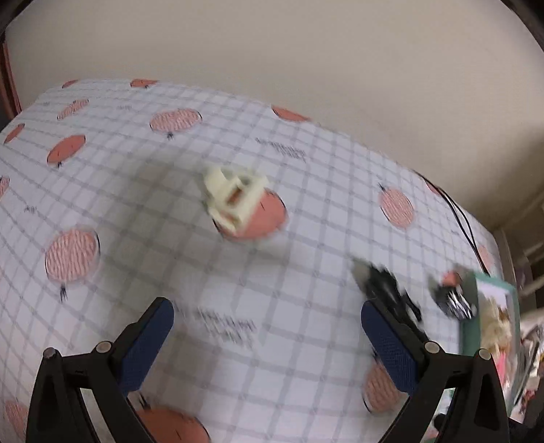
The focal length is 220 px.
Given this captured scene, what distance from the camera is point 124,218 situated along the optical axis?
0.178 m

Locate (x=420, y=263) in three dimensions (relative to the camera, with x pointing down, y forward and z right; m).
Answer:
(0.049, 0.231, 0.185)

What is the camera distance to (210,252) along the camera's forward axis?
0.597ft

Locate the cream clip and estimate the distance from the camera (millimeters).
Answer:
(234,197), 191 millimeters

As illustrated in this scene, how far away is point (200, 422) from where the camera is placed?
10.7cm

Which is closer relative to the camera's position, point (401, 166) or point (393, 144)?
point (401, 166)

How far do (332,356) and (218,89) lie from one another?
1.451 feet

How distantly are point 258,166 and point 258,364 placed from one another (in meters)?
0.199

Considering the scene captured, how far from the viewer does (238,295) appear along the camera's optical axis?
169mm

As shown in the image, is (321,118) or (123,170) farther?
(321,118)

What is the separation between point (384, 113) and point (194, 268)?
0.398 m

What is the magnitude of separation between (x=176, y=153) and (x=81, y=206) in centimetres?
12.4

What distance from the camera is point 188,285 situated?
0.163 metres

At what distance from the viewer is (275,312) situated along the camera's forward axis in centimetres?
16.7

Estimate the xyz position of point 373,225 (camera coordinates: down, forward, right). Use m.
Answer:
(0.003, 0.242, 0.117)

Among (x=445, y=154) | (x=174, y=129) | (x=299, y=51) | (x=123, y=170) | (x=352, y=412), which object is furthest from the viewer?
(x=445, y=154)

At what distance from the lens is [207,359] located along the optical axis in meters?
0.136

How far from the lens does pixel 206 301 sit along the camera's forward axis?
0.160 meters
